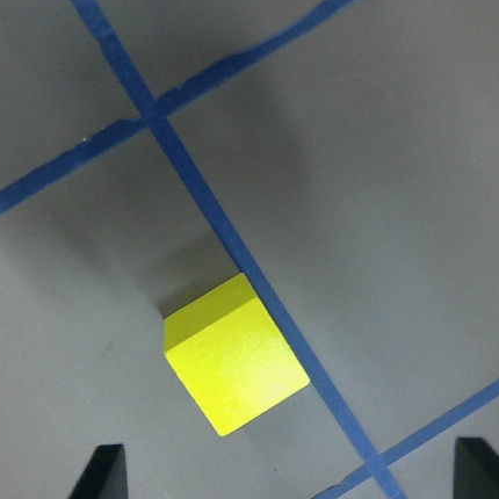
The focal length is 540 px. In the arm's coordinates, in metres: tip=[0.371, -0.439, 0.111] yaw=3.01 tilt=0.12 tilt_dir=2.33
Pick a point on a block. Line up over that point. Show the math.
Block: pixel (226, 351)
Where the gripper would land: (255, 353)
Error right in the picture ≈ -0.013 m
Error up in the picture ≈ 0.003 m
Picture right, in the arm's axes = (cos(yaw), sin(yaw)) = (cos(3.01), sin(3.01)) = (-0.991, 0.131)
Picture up, in the arm's axes = (-sin(yaw), cos(yaw)) = (-0.131, -0.991)
Move = error right × picture right + error up × picture up = -0.013 × (-0.991, 0.131) + 0.003 × (-0.131, -0.991) = (0.012, -0.005) m
New position = tip + move = (0.371, -0.439) + (0.012, -0.005) = (0.383, -0.444) m
Length of the move = √(0.012² + (-0.005)²) = 0.013 m
Lined up to begin with (within 0.02 m)? 0.013 < 0.02, so yes
